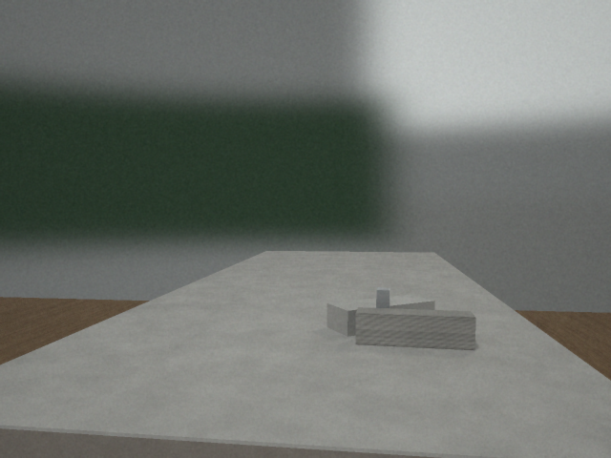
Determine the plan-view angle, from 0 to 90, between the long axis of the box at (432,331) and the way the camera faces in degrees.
80 deg
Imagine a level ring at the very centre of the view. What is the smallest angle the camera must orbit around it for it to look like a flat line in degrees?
3 deg
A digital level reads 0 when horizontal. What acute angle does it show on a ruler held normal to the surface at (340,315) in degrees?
0 deg
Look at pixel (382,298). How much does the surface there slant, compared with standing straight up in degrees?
0 deg
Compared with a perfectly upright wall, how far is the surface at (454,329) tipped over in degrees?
0 deg
